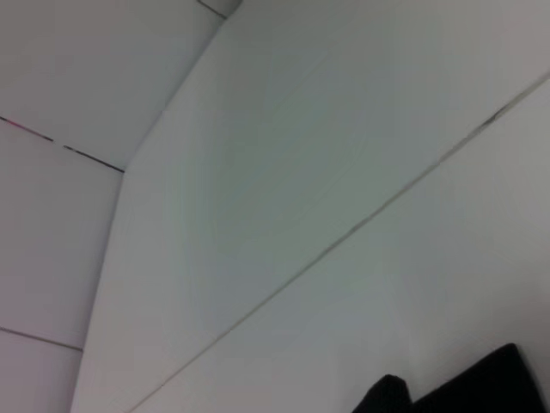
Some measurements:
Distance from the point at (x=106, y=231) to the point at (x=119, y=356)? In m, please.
About 0.378 metres, straight-line.

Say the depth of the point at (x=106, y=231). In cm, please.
The camera is 100.3 centimetres from the point at (x=106, y=231).

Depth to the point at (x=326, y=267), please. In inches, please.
It's about 14.6 inches away.

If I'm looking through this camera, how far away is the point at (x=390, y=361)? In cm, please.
Estimated at 28.7 centimetres.

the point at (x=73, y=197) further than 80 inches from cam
no

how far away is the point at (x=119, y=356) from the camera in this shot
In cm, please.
I'd estimate 67.9 centimetres.

